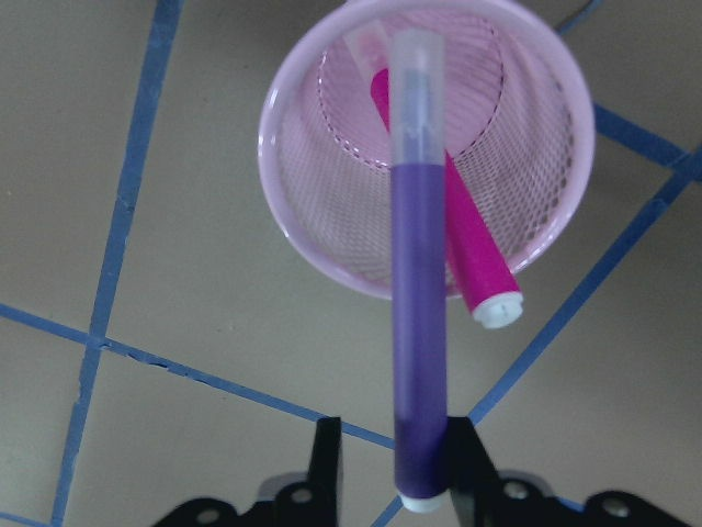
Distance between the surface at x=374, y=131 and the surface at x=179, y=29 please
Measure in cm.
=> Approximately 9.3 centimeters.
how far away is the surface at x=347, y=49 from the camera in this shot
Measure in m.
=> Approximately 0.206 meters.
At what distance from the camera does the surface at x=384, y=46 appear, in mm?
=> It's 190 millimeters away.
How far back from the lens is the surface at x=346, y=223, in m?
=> Approximately 0.178 meters.
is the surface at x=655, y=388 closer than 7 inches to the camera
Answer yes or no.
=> No
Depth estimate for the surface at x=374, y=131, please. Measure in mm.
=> The camera is 224 millimeters from the surface at x=374, y=131.
